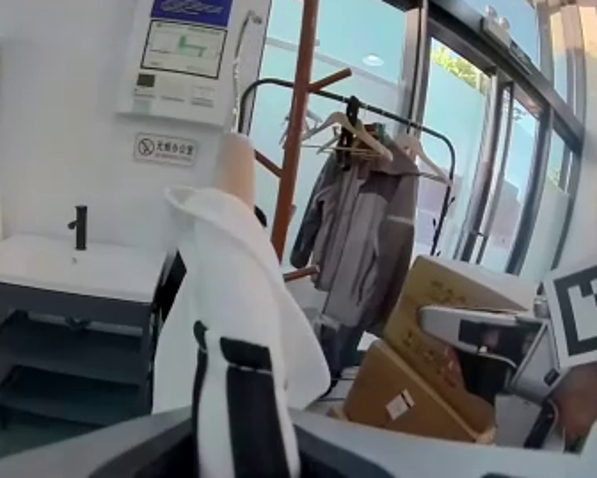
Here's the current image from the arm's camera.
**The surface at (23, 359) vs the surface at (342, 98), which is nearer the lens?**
Depth-wise, of the surface at (23, 359) and the surface at (342, 98), the nearer is the surface at (23, 359).

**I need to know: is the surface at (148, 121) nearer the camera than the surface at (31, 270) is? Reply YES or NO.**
NO.

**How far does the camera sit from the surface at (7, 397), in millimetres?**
In this image, the depth of the surface at (7, 397) is roughly 538 mm.

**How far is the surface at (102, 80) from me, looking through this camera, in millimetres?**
Relative to the camera, the surface at (102, 80) sits at a depth of 789 mm.

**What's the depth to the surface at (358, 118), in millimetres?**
The range from the camera to the surface at (358, 118) is 1086 mm.

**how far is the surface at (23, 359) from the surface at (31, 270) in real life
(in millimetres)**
distance from the surface at (31, 270) to the surface at (23, 359) is roughly 349 mm

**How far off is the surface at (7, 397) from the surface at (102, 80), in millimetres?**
The surface at (7, 397) lies at a distance from the surface at (102, 80) of about 1337 mm.

